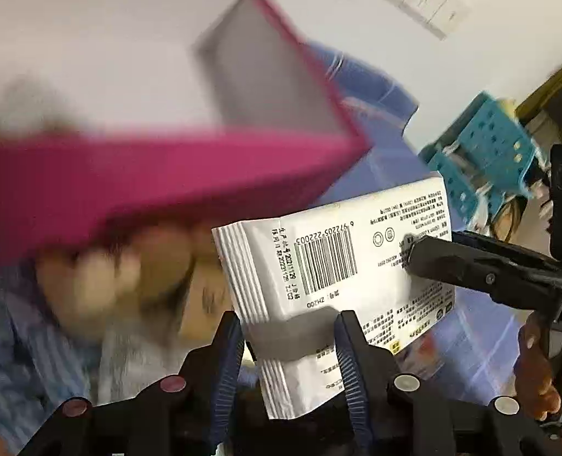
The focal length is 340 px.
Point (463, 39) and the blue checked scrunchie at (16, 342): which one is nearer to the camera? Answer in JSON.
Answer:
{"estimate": "blue checked scrunchie at (16, 342)"}
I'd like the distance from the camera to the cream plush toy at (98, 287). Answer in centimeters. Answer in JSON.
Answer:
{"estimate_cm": 11.8}
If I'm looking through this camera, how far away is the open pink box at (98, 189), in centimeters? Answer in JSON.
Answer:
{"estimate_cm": 12.8}
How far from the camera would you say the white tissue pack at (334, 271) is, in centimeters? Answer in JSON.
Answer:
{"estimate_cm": 12.9}
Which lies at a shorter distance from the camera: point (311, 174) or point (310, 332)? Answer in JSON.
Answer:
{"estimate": "point (310, 332)"}
